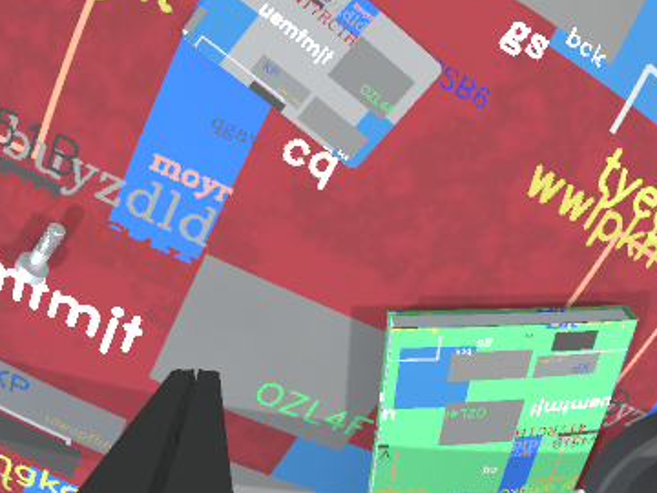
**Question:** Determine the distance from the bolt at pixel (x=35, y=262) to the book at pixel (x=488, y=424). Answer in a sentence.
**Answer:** The bolt at pixel (x=35, y=262) and the book at pixel (x=488, y=424) are 22.5 cm apart.

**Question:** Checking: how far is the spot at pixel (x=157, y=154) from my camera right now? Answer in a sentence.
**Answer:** The spot at pixel (x=157, y=154) lies at roughly 22.2 cm from the camera.

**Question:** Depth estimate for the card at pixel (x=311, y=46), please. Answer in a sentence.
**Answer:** The range from the camera to the card at pixel (x=311, y=46) is 20.5 cm.

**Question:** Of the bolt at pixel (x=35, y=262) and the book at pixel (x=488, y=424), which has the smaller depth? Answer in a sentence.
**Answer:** The bolt at pixel (x=35, y=262) and the book at pixel (x=488, y=424) differ in depth, and the closer of them is the bolt.

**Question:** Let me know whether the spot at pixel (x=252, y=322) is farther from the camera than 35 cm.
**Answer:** no

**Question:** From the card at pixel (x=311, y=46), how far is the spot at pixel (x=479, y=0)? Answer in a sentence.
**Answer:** Taking depth into account, the card at pixel (x=311, y=46) and the spot at pixel (x=479, y=0) are 6.6 cm apart.

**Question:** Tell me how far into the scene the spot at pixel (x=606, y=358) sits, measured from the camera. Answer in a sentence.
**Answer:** The spot at pixel (x=606, y=358) has a depth from the camera of 25.7 cm.

